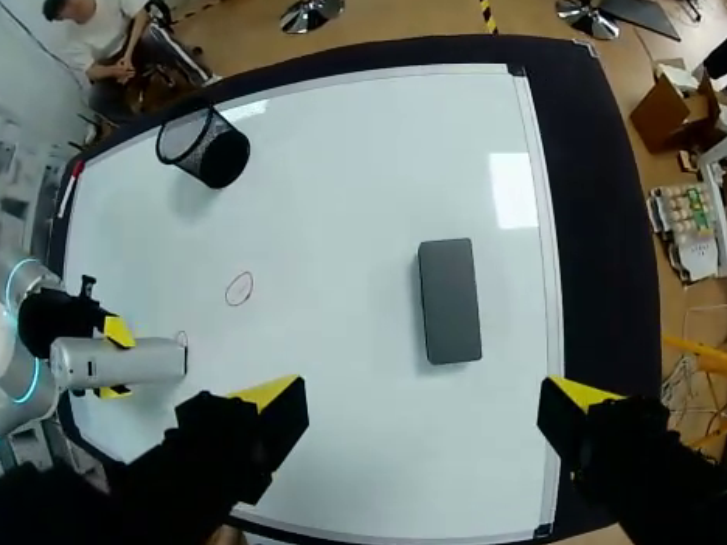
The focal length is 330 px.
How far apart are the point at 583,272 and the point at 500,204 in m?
0.12

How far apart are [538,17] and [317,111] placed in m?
1.60

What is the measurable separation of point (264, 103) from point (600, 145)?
440mm

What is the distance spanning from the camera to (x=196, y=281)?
38.4 centimetres

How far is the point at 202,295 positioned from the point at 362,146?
0.872 ft

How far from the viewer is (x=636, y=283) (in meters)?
0.27

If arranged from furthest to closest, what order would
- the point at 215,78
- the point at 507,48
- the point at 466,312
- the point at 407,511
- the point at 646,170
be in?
the point at 215,78
the point at 646,170
the point at 507,48
the point at 407,511
the point at 466,312

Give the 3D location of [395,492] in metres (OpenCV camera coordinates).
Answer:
(0.025, 0.243, 0.301)

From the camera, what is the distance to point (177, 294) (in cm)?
39.0

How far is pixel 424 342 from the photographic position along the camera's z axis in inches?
12.31

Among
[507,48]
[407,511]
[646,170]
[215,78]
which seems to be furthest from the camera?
[215,78]

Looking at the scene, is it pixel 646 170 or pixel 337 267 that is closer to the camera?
pixel 337 267

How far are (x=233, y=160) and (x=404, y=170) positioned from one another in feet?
0.69

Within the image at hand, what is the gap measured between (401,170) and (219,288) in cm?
25.4

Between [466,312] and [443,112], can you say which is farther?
[443,112]

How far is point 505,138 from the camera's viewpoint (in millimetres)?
317

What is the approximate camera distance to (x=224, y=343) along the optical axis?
1.195ft

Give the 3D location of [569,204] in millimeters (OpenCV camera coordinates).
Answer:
(218, -74, 294)

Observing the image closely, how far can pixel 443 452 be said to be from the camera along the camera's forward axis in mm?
295

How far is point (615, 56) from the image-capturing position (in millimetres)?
990

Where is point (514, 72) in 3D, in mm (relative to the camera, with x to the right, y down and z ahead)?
(182, -256, 325)

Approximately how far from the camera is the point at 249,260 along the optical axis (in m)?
0.37

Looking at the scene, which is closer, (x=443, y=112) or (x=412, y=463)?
(x=412, y=463)
